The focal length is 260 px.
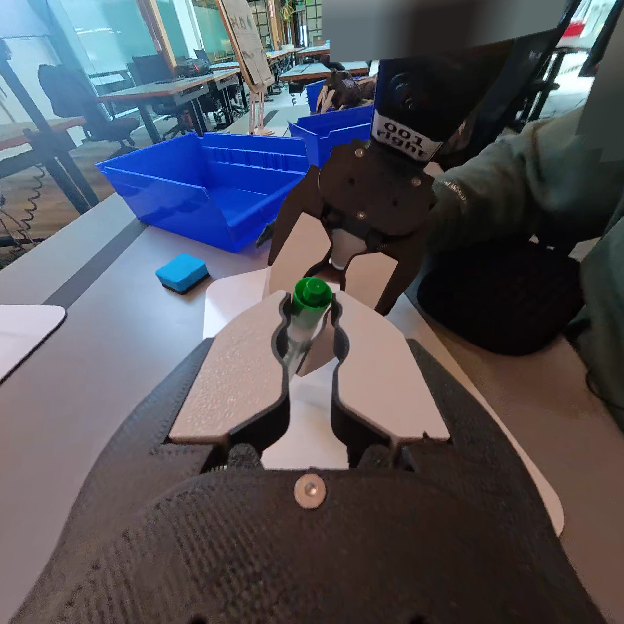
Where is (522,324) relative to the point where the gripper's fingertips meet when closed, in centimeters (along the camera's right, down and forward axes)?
(18.9, 2.0, 9.0)

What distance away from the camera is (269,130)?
105.1cm

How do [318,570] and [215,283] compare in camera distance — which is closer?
[318,570]

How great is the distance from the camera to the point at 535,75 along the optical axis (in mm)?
744

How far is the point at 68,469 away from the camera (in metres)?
0.204

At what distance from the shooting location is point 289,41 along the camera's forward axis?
497.4 centimetres

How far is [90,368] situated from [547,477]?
1.310 feet

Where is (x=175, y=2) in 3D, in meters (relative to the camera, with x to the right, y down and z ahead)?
(-2.375, -5.405, 4.571)

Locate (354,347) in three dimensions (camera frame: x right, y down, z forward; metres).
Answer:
(0.015, 0.012, 0.091)

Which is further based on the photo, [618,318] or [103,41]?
[103,41]

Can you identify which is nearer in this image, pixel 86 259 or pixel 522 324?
pixel 522 324

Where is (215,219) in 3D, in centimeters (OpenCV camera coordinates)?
(-12.9, -12.4, 35.1)

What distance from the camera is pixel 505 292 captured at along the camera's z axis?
10.33 inches

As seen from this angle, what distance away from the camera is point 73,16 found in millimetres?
3910

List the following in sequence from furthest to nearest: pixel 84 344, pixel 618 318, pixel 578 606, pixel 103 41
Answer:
1. pixel 103 41
2. pixel 84 344
3. pixel 618 318
4. pixel 578 606

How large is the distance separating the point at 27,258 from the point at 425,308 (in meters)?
0.633

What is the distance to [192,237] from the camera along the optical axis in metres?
0.437

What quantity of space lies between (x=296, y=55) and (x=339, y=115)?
17.905ft

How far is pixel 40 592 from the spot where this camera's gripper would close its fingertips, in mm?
123

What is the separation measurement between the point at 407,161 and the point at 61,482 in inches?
13.28

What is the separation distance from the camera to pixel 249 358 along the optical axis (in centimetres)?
8.5

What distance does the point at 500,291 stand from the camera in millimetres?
264

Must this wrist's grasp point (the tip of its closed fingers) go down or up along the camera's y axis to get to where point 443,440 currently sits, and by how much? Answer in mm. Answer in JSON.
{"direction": "down", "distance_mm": 40}

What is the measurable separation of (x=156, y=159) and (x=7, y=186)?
403.1 centimetres

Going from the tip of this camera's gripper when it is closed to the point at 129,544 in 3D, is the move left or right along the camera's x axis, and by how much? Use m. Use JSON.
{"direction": "left", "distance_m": 0.030}

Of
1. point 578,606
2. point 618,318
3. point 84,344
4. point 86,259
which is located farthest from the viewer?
point 86,259

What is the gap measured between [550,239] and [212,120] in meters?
5.499
